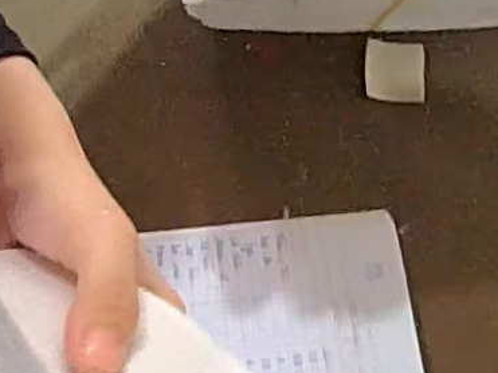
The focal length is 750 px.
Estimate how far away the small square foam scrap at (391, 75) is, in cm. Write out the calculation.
Endpoints: (395, 41), (395, 104)
Real size ≈ 3.6 cm
Size in the image = 104 - 41 = 63 px
Depth = focal length · real size / size in the image = 750 · 3.6 / 63 = 42.9 cm
